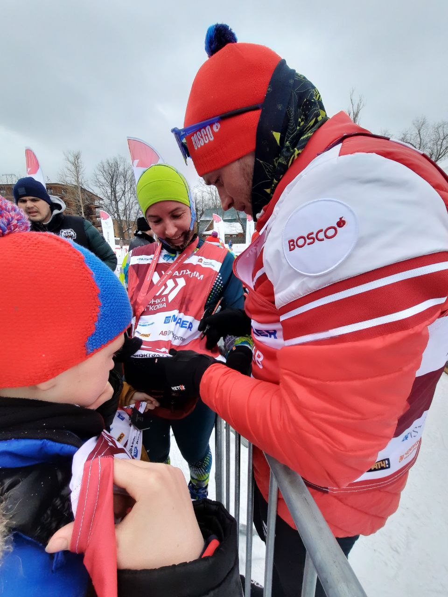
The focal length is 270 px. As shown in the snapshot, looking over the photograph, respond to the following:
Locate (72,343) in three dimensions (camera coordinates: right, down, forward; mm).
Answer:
(-417, 123, 752)

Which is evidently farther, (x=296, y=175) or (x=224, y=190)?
(x=224, y=190)

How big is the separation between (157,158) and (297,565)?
275 centimetres

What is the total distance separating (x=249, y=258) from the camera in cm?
109

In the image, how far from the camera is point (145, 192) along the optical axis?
195cm

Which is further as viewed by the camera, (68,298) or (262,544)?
(262,544)

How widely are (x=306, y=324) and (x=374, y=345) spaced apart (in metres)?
0.17

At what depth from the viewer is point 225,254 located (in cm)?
204

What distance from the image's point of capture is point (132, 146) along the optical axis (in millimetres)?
2457

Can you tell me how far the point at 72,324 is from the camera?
75 centimetres

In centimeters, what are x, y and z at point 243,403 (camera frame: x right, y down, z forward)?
(6, 34, 89)

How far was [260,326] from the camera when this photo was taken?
3.46ft

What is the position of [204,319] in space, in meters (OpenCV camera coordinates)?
(-0.12, 0.14, 1.75)

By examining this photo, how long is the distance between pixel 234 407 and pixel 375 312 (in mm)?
547

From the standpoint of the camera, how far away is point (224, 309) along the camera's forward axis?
1.85m

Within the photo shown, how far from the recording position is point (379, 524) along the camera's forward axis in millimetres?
1055

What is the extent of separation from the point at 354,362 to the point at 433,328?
0.34m

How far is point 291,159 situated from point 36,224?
3.46m

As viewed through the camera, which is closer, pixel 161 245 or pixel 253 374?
pixel 253 374

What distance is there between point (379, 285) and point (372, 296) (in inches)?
1.1

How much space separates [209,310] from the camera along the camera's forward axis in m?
1.91

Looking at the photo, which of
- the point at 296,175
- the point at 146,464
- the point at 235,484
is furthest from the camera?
the point at 235,484

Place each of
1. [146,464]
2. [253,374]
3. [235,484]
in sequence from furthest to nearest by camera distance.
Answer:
[235,484] > [253,374] > [146,464]
